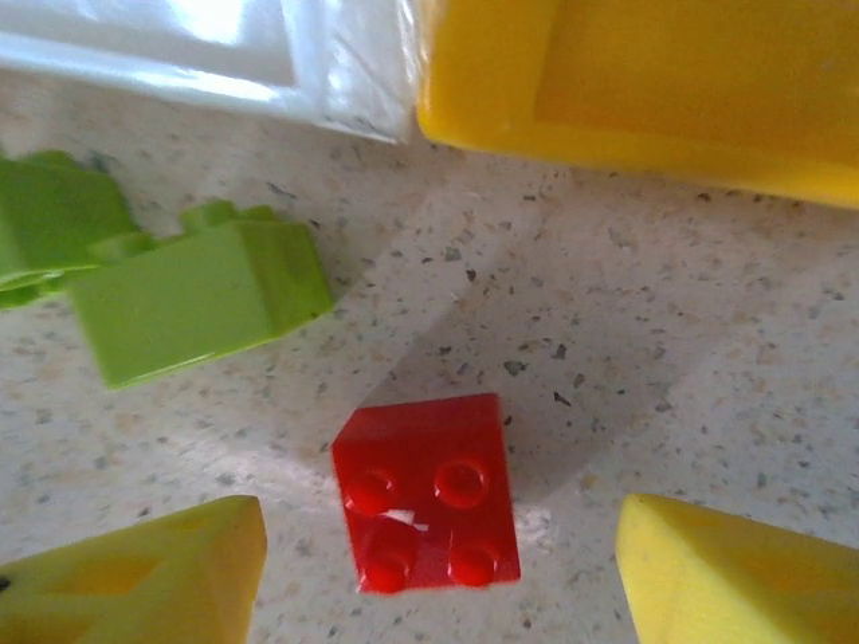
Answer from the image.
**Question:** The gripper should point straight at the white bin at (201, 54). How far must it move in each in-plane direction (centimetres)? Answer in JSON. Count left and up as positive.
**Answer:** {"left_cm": 3.2, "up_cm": 7.4}

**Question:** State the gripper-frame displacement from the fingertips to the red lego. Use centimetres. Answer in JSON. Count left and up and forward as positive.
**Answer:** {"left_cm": 0.2, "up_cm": 0.1, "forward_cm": 0.2}

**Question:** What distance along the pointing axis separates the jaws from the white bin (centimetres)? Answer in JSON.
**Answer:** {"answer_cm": 1.1}

